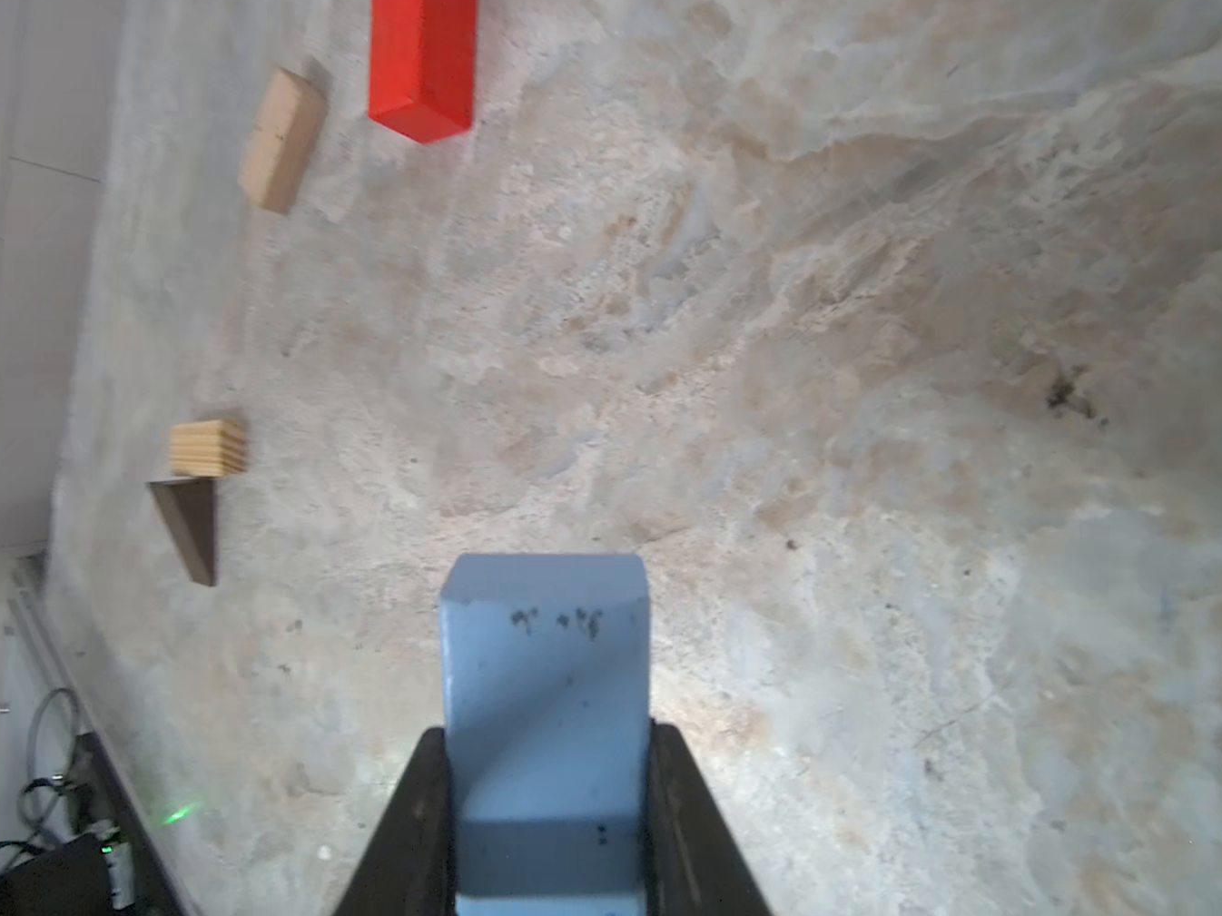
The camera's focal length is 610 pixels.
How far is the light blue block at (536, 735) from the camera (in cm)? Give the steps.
Actual size ≈ 2.8 cm
Edges: (446, 735), (648, 735)
Size in pixels = 648 - 446 = 202 px
Distance from the camera = focal length * actual size / size in pixels = 610 * 2.8 / 202 = 8.5 cm
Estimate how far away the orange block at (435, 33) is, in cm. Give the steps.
Actual size ≈ 3.9 cm
Edges: (371, 31), (475, 35)
Size in pixels = sqrt((475 - 371)^2 + (35 - 31)^2) = 104 px
Distance from the camera = focal length * actual size / size in pixels = 610 * 3.9 / 104 = 22.9 cm
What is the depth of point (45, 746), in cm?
53.7
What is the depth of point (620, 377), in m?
0.21
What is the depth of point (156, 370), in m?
0.42
